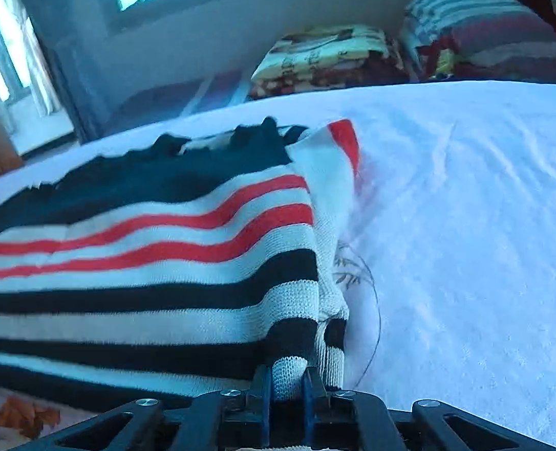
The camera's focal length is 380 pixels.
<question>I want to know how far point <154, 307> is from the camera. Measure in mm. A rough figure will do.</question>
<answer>Close to 184 mm.</answer>
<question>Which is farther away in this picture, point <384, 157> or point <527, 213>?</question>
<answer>Point <384, 157> sits farther back.</answer>
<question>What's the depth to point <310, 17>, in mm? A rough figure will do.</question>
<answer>The camera is 1617 mm from point <310, 17>.</answer>
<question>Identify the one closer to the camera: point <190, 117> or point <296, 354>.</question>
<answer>Point <296, 354> is closer to the camera.</answer>
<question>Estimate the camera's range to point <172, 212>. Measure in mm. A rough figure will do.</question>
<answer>About 259 mm from the camera.</answer>
